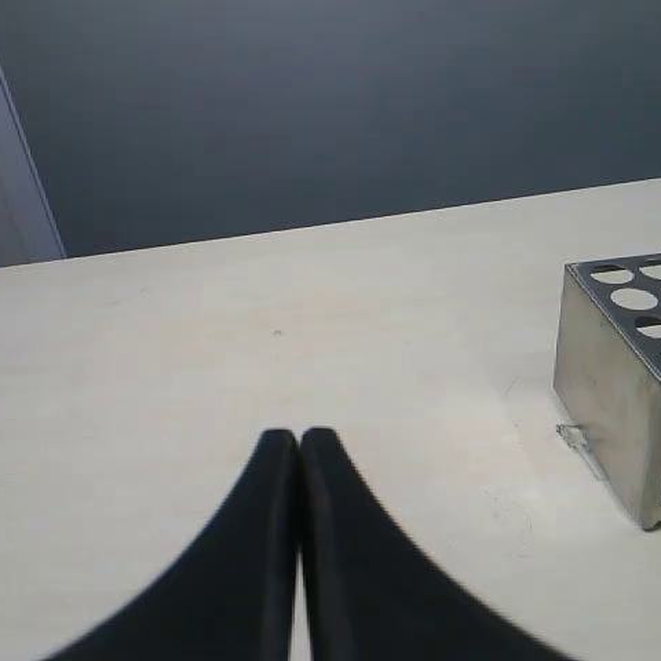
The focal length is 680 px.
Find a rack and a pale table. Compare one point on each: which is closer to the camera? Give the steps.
Rack: at (623, 400), depth ≈ 33.8 cm
Pale table: at (101, 400), depth ≈ 49.1 cm
Depths: 33.8 < 49.1
Closer to the camera: rack
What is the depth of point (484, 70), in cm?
95.8
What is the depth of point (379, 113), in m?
0.985
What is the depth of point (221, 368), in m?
0.507
